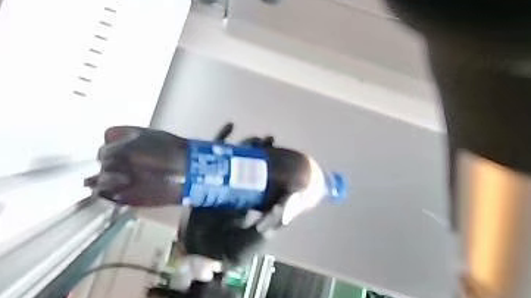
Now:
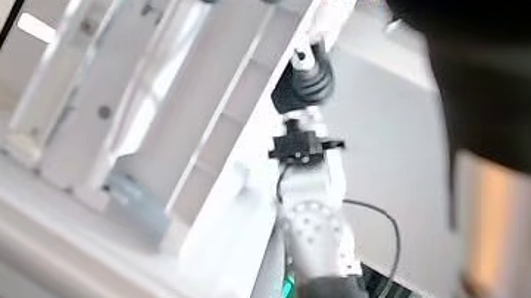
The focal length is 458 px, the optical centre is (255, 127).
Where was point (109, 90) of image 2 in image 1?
out of view
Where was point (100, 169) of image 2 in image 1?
out of view
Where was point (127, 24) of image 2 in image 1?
out of view
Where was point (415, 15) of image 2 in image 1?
on the gripper
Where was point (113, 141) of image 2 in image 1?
out of view
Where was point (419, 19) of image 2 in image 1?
on the gripper
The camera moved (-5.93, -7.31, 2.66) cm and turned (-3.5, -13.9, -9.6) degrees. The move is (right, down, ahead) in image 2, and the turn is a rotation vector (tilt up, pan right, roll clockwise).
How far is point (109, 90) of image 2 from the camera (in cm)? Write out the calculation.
Same point in image 1: out of view, so can't triangulate
Depth by eye ≈ 25.1 cm
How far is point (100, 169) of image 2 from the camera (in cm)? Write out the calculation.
Same point in image 1: out of view, so can't triangulate
Depth by eye ≈ 24.0 cm
